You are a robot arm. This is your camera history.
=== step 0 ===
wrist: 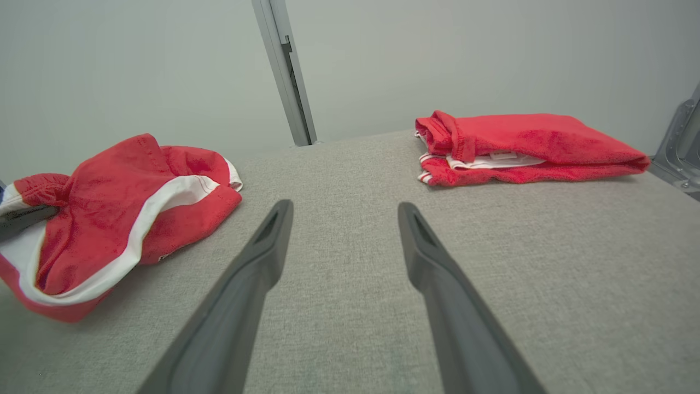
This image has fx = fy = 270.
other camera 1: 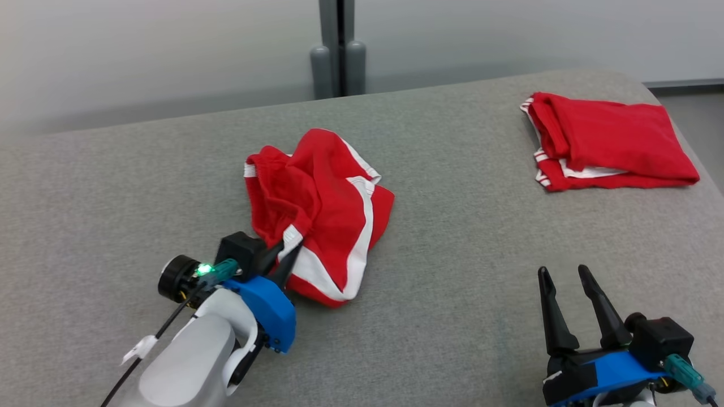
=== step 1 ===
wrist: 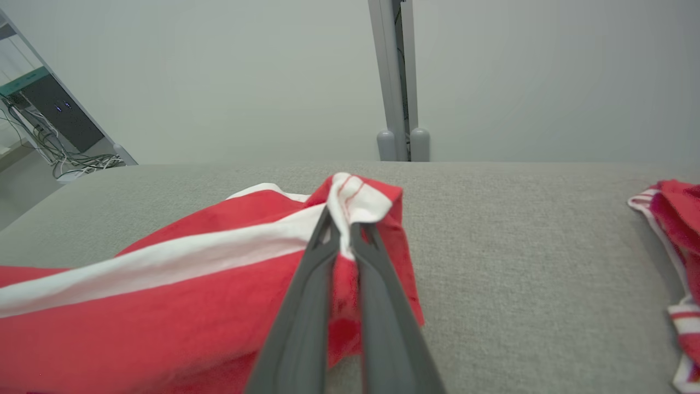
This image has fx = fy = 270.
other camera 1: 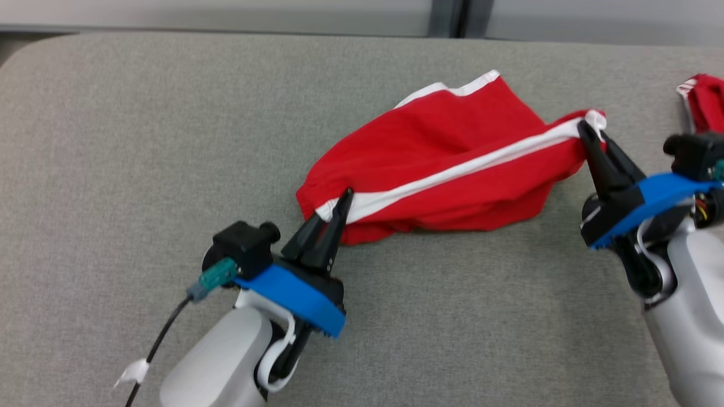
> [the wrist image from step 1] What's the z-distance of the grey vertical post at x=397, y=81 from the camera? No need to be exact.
0.50 m
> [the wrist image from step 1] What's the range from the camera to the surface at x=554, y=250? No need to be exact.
0.18 m
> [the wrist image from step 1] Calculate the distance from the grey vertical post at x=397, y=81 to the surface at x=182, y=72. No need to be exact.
0.51 m
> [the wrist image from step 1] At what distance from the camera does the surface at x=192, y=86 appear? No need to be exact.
0.65 m
